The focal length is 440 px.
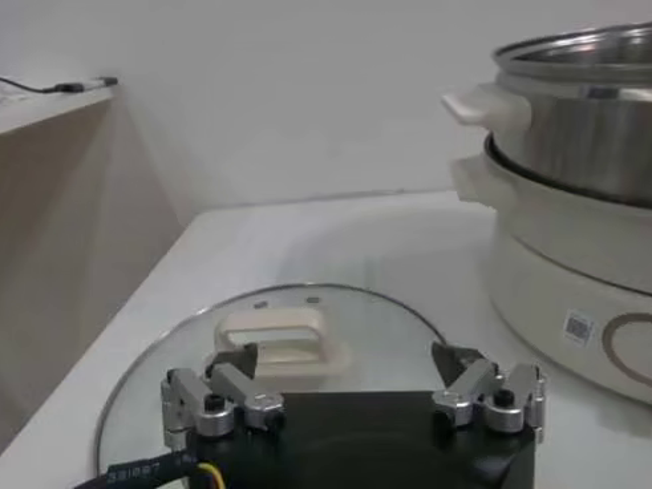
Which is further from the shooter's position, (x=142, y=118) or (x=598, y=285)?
(x=142, y=118)

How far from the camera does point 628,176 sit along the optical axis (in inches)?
9.35

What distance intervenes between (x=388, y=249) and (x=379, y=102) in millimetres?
230

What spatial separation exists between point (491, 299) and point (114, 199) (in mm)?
615

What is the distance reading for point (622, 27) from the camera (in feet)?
1.346

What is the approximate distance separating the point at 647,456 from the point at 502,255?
6.49 inches

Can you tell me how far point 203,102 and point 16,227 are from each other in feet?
1.397

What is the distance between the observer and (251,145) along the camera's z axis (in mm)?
674

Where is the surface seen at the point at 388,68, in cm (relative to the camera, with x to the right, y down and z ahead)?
(8.7, -24.5, 61.0)

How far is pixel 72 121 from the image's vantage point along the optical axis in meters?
0.673

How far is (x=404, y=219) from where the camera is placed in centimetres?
60.4

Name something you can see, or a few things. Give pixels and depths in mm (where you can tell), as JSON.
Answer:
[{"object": "glass lid", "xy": [280, 332]}, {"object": "steamer", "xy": [638, 134], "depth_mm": 227}]

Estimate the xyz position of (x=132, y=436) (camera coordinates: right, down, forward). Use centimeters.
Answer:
(-14.6, 14.4, 32.4)

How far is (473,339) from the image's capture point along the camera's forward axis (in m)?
0.379

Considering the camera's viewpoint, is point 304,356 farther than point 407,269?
No

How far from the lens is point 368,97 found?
24.79 inches

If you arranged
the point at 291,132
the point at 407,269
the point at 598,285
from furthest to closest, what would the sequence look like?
1. the point at 291,132
2. the point at 407,269
3. the point at 598,285

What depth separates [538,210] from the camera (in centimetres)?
29.7
